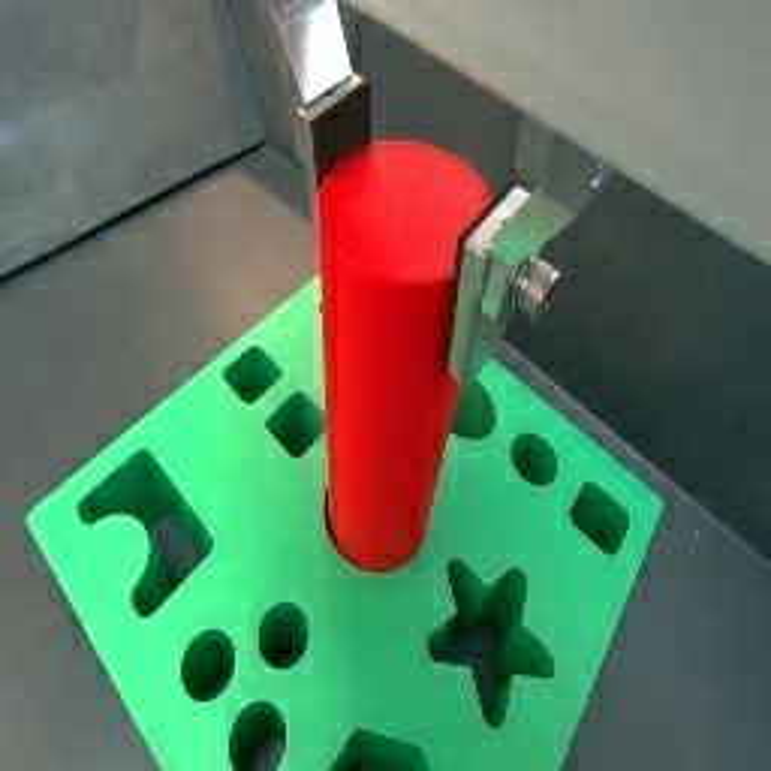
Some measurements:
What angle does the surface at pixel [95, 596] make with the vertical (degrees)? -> About 88 degrees
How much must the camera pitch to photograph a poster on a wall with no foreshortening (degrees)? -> About 49 degrees
